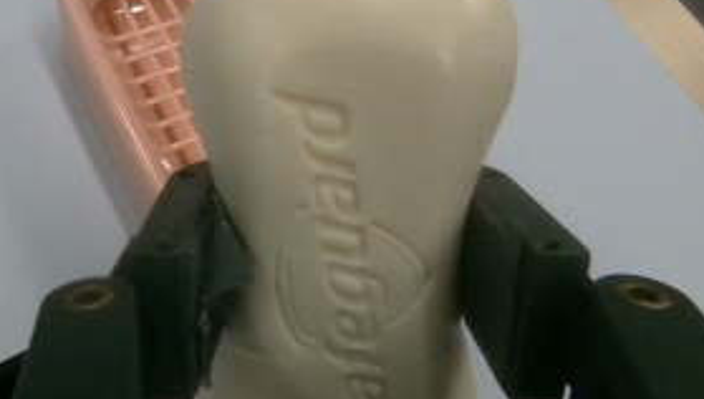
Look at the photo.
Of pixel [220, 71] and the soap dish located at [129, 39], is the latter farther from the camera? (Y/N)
Y.
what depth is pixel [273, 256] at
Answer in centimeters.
Approximately 7.9 cm.
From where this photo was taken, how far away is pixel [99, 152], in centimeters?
Its depth is about 19.1 cm.
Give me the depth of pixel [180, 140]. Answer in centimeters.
Its depth is about 18.9 cm.
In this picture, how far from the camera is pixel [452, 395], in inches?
3.5 in or so.
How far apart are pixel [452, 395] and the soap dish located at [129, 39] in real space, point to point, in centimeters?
Somewhere around 17.1 cm.
